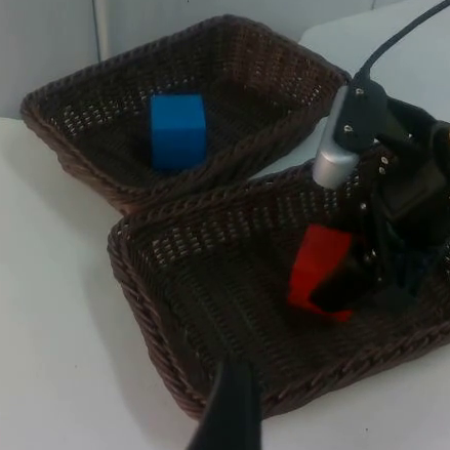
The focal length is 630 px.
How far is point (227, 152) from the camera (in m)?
0.54
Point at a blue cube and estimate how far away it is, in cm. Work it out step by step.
Location: (179, 142)
Edge pixels: (151, 132), (205, 132)
Span in pixels = 205 - 151 = 54 px
Real span ≈ 4.9 cm
Distance = focal length · real span / span in pixels = 630 · 4.9 / 54 = 57.2 cm
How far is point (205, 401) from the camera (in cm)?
38.9
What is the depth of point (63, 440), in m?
0.44
